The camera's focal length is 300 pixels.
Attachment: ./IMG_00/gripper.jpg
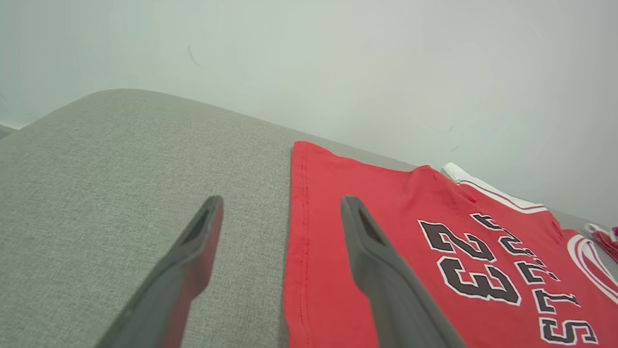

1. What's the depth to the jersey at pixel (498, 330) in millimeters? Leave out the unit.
235
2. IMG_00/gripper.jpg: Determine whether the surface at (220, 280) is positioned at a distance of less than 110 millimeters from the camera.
No
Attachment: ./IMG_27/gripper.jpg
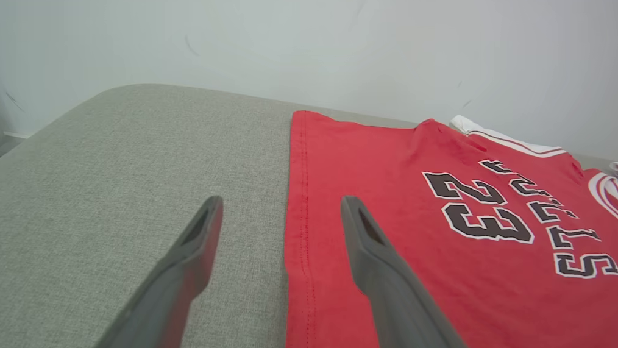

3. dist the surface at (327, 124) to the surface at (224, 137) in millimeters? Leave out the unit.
127
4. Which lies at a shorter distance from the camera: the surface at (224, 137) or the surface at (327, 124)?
surface at (224, 137)
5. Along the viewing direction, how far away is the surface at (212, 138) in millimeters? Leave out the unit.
305
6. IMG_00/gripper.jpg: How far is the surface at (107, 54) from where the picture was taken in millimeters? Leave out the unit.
524
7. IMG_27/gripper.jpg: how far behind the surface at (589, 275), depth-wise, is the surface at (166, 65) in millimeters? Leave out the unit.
318
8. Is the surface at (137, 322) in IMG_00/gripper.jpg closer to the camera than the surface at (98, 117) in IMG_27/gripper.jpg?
Yes
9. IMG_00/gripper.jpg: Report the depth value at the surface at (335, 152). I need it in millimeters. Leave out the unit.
402
